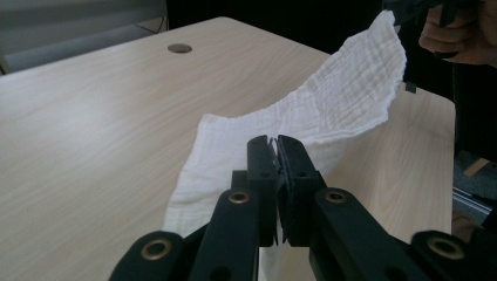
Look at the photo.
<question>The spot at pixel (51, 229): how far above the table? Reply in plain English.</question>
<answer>It's 0 mm up.</answer>
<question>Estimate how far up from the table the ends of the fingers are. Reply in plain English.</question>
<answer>The drop is 147 mm.</answer>
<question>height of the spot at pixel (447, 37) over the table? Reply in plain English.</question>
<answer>It's 150 mm up.</answer>
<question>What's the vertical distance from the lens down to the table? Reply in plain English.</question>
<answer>It's 227 mm up.</answer>
